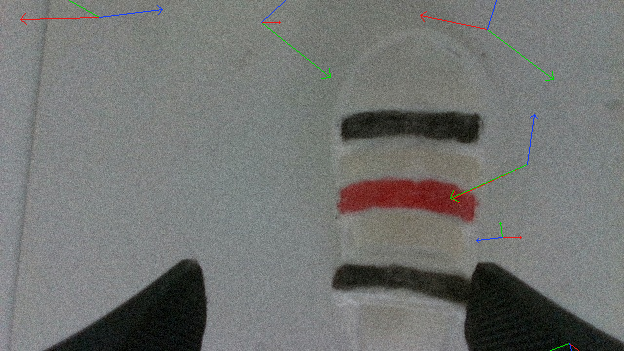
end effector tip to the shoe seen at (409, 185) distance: 3.7 cm
